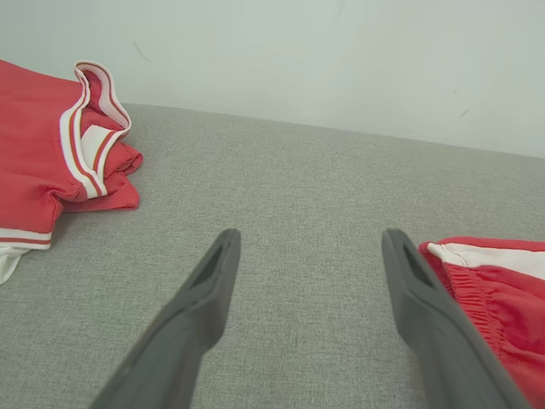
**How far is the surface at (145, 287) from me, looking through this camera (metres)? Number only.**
0.242

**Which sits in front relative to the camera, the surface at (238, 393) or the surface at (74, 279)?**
surface at (238, 393)

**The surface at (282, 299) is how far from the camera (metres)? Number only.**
0.242

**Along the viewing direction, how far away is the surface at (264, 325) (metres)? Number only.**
0.228

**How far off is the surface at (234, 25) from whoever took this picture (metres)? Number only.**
0.554

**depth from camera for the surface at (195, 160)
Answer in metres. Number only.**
0.362

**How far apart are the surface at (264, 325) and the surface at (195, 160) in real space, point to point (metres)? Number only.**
0.193

